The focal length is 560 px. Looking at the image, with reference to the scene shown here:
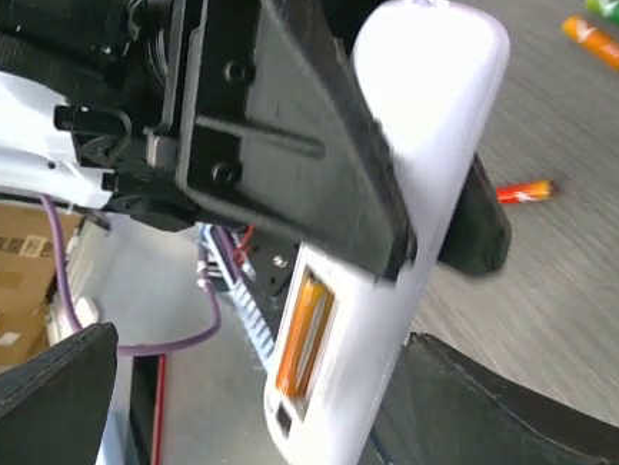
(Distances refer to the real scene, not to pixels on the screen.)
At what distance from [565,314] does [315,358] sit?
0.186 m

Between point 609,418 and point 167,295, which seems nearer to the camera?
point 609,418

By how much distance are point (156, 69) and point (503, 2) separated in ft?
0.737

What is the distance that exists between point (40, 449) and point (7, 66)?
0.177 meters

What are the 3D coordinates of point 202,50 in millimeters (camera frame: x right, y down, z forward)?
(-31, -52, 162)

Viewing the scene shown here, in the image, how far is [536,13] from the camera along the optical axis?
1.099 feet

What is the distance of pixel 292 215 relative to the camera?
0.152m

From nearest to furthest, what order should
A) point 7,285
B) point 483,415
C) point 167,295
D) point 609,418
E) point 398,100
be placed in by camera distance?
point 483,415 → point 398,100 → point 609,418 → point 167,295 → point 7,285

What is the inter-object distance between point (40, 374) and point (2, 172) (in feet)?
1.041

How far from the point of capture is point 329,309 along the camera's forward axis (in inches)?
6.28

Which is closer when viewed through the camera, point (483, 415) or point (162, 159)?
point (483, 415)

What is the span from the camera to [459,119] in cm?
12.9

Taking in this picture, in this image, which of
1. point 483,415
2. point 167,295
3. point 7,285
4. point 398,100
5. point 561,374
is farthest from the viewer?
point 7,285

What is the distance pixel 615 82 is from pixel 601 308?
114mm

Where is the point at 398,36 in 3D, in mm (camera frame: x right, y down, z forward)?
(20, -45, 134)

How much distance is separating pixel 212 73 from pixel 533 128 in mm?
222

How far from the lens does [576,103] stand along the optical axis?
30.9 centimetres

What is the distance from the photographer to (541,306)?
1.007ft

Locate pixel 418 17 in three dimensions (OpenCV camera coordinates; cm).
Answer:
(2.4, -4.9, 13.2)

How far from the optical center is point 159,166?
176 millimetres

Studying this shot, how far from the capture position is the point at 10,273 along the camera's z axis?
2.862 ft

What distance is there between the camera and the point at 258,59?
16.6 centimetres

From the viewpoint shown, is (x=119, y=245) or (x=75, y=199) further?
(x=119, y=245)
